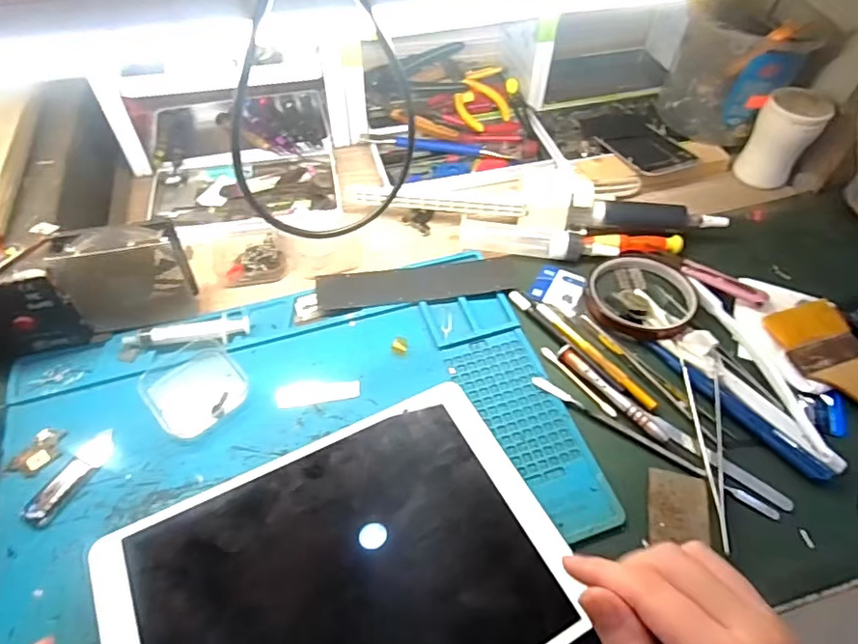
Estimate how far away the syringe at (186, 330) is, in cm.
42.7
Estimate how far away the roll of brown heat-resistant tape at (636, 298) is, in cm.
45.7
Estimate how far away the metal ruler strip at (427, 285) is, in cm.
46.5
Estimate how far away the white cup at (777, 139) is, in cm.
54.2
